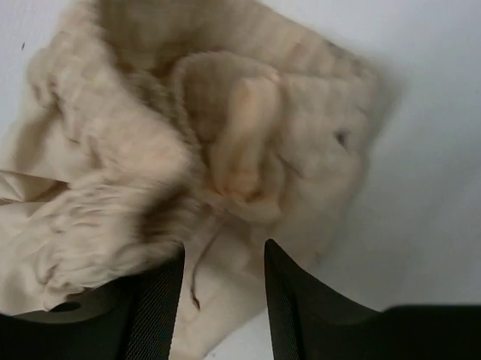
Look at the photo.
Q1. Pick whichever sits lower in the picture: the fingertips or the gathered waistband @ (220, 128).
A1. the fingertips

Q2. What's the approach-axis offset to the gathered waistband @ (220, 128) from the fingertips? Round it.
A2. 2 inches

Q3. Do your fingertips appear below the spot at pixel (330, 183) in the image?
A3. yes

